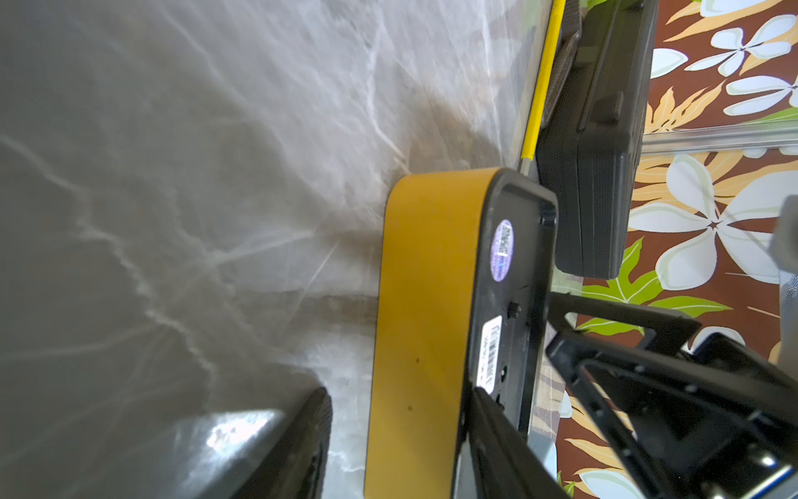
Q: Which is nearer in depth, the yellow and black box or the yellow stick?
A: Going with the yellow and black box.
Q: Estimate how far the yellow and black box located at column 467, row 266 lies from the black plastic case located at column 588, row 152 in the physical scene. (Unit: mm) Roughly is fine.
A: Around 194 millimetres.
